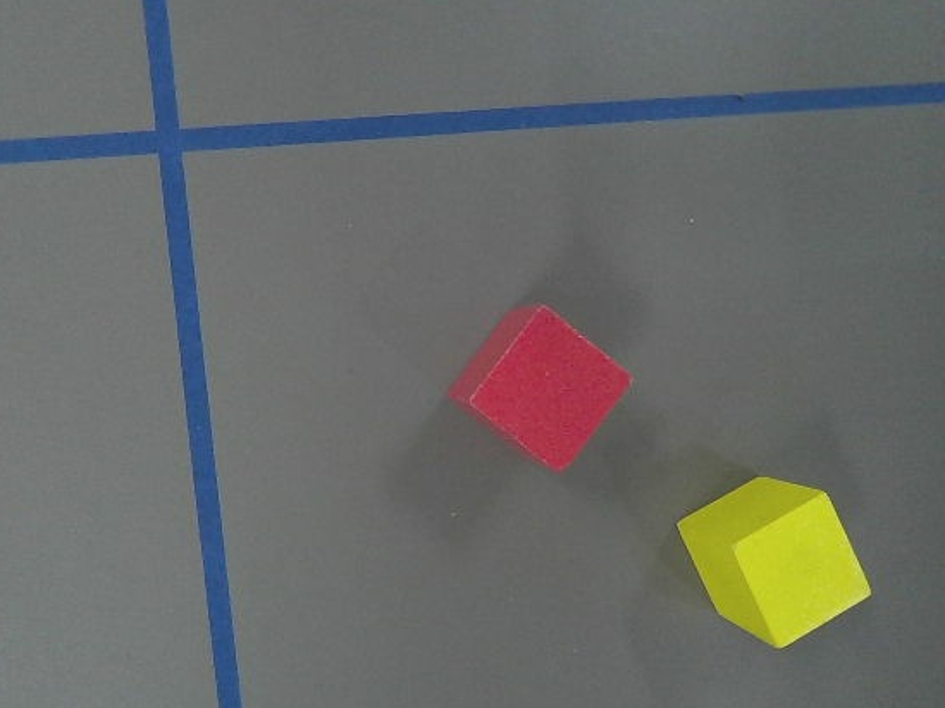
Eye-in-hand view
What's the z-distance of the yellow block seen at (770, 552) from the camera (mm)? 337 mm
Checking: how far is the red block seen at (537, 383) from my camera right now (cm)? 32.2 cm
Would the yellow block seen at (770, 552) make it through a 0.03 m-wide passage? no
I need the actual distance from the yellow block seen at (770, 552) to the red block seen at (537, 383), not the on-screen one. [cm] 12.5 cm
